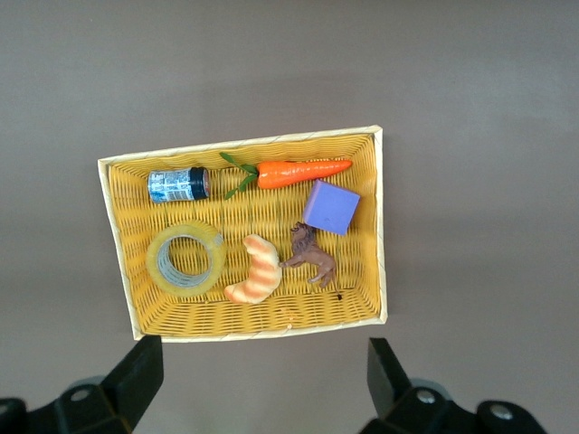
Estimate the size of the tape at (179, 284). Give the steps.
Real size ≈ 11.8 cm
Endpoints: (147, 270), (225, 250)
Size in pixels = sqrt((225 - 147)^2 + (270 - 250)^2) = 81 px
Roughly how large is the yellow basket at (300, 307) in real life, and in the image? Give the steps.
Real size ≈ 38.2 cm
Endpoints: (118, 255), (382, 224)
Size in pixels = sqrt((382 - 118)^2 + (255 - 224)^2) = 266 px
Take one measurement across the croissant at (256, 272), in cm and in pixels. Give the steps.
Real size ≈ 10.2 cm
Endpoints: (245, 302), (269, 242)
Size in pixels = sqrt((269 - 245)^2 + (302 - 242)^2) = 65 px
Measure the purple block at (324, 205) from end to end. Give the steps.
Real size ≈ 6.6 cm
Endpoints: (309, 199), (352, 217)
Size in pixels = sqrt((352 - 309)^2 + (217 - 199)^2) = 47 px
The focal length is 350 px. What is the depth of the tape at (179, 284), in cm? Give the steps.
Depth = focal length * real size / size in pixels = 350 * 11.8 / 81 = 51.0 cm
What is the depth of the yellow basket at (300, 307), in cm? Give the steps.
Depth = focal length * real size / size in pixels = 350 * 38.2 / 266 = 50.3 cm
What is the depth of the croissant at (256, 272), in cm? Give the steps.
Depth = focal length * real size / size in pixels = 350 * 10.2 / 65 = 54.9 cm
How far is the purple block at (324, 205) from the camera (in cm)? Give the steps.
Depth = focal length * real size / size in pixels = 350 * 6.6 / 47 = 49.1 cm
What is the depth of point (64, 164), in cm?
53.8
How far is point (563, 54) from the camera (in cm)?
51.7
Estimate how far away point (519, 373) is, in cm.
60.6
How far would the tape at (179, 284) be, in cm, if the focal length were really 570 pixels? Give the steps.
Depth = focal length * real size / size in pixels = 570 * 11.8 / 81 = 83.0 cm
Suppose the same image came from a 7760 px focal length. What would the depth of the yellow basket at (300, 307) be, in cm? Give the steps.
Depth = focal length * real size / size in pixels = 7760 * 38.2 / 266 = 1114.4 cm
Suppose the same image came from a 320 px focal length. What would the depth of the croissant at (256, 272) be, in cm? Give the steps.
Depth = focal length * real size / size in pixels = 320 * 10.2 / 65 = 50.2 cm
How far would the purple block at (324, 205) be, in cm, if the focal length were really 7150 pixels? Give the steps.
Depth = focal length * real size / size in pixels = 7150 * 6.6 / 47 = 1004.0 cm
